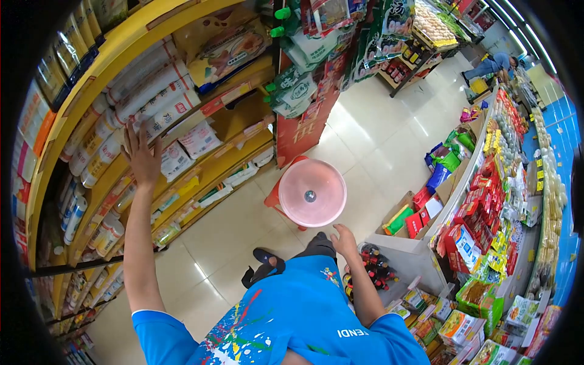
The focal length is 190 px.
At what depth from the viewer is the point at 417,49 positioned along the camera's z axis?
112.4 centimetres

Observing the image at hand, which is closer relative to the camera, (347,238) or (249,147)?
(347,238)

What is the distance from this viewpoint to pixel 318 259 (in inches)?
26.11

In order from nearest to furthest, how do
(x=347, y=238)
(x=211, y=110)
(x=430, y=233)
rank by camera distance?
(x=211, y=110)
(x=347, y=238)
(x=430, y=233)

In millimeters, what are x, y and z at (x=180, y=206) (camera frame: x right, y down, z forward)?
(-642, 91, 873)

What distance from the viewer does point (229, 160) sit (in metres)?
0.917

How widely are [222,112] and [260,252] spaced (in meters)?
1.030

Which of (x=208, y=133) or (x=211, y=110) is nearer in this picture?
(x=211, y=110)

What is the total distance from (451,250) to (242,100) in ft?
3.816

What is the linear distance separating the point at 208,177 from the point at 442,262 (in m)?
1.281

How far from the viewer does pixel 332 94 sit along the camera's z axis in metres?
0.840

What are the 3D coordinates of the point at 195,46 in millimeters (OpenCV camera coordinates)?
(-261, -364, 315)

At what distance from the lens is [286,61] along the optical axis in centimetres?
40.5

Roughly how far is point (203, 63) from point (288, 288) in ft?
1.837

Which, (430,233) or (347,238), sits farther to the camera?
(430,233)

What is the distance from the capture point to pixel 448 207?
0.767 metres

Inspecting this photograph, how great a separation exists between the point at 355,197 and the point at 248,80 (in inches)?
50.87

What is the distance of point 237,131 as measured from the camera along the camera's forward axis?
683 mm

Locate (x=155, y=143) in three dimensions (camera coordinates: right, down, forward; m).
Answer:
(-0.346, -0.114, 0.345)

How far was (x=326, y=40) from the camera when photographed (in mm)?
328

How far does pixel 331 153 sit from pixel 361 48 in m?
1.114

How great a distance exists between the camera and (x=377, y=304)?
397 mm

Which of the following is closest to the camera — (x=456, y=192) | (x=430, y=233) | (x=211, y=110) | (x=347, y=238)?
(x=211, y=110)
